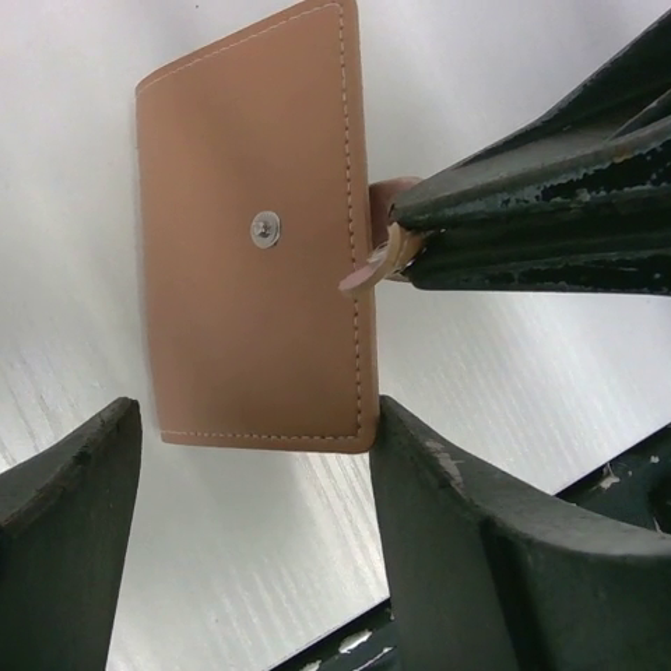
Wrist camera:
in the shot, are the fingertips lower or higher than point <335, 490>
higher

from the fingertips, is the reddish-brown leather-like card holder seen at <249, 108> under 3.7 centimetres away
no

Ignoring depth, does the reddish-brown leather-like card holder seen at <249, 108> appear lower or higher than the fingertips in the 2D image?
higher

